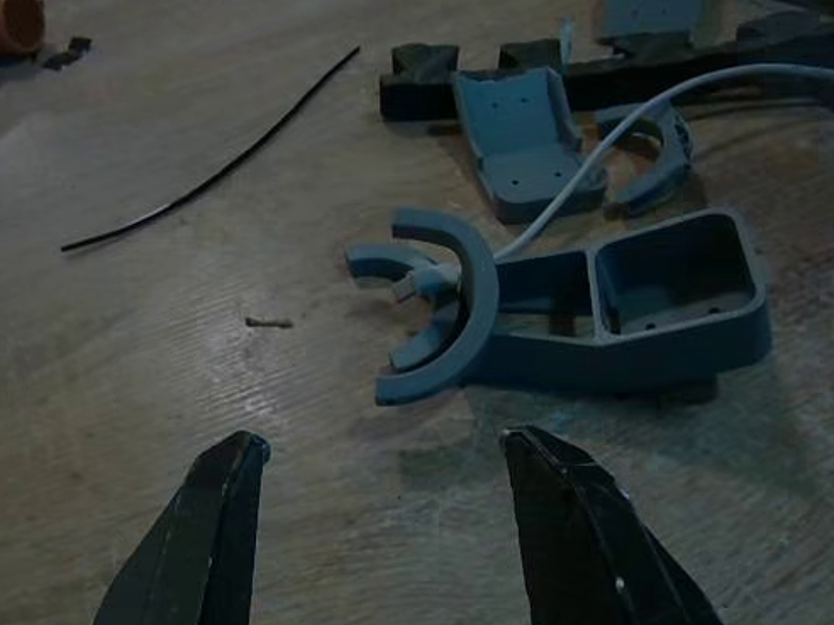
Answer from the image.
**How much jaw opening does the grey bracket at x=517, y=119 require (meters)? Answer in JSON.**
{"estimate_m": 0.04}

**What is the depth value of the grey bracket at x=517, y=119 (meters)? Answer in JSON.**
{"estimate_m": 0.28}

